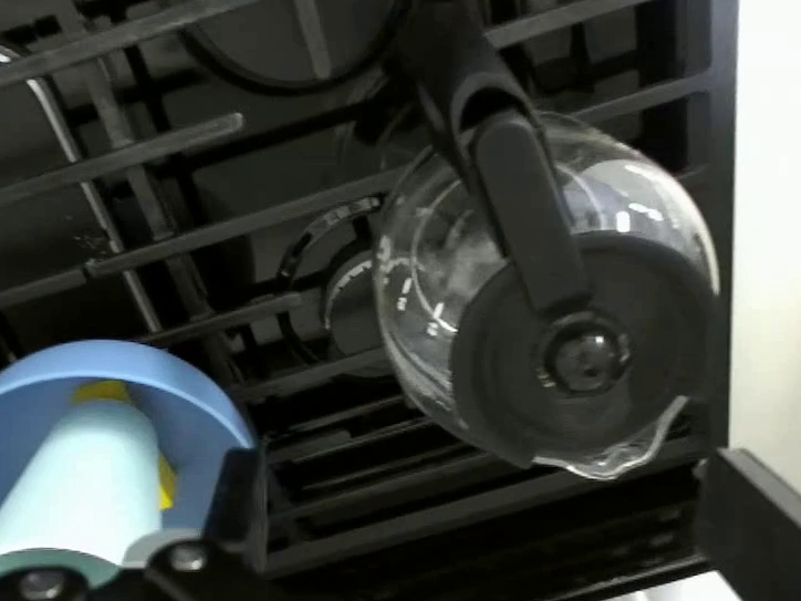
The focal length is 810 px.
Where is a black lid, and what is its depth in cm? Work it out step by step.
Position in the image: (620, 348)
Edges: (455, 399), (710, 293)
Size in pixels = √((710 - 455)² + (399 - 293)²) = 276 px
True size ≈ 10.4 cm
Distance = focal length × true size / size in pixels = 810 × 10.4 / 276 = 30.5 cm
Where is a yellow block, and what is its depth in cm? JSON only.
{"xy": [89, 395], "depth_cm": 45.4}
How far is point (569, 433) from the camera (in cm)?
33.8
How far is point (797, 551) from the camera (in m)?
0.13
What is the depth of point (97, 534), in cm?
33.3
